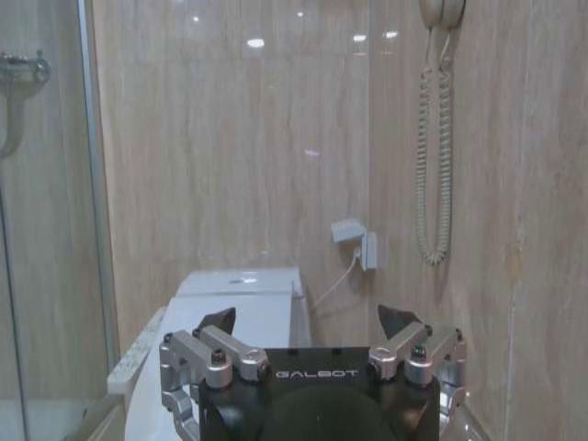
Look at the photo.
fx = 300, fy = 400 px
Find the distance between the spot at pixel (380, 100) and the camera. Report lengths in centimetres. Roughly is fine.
98 cm

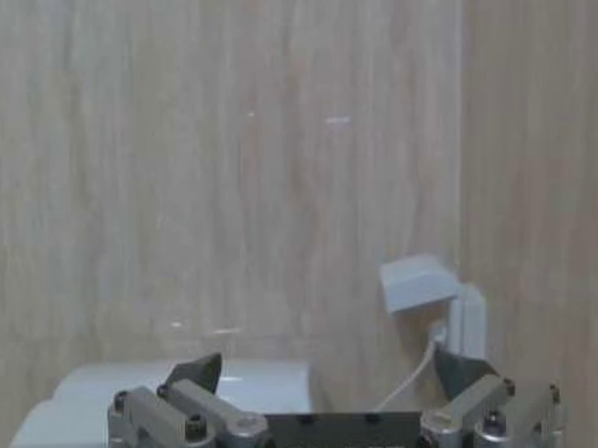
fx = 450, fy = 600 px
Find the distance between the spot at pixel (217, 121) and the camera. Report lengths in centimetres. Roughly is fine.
81 cm

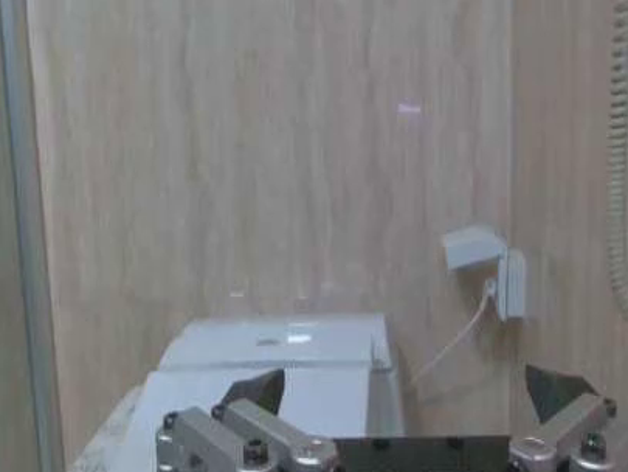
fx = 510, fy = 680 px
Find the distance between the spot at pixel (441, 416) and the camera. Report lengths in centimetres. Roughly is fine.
110 cm

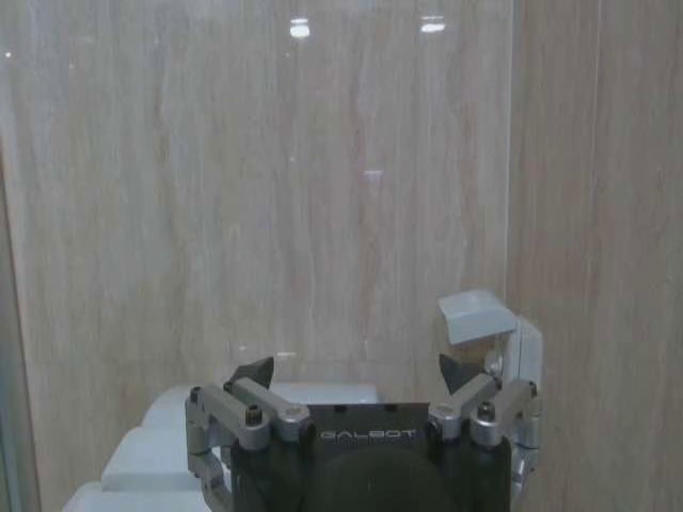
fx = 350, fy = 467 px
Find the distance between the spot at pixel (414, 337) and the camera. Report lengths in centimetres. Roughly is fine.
71 cm

